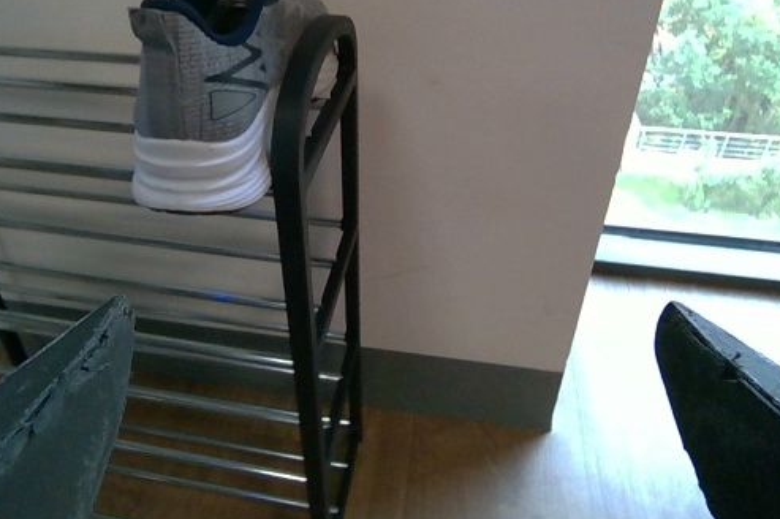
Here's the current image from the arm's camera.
is the shoe at (x=209, y=116) left of the jaws
Reply YES or NO.
=> YES
find the forward offset of the shoe at (x=209, y=116) from the fingertips along the tool axis
Use m. Digits only.
=> 0.225
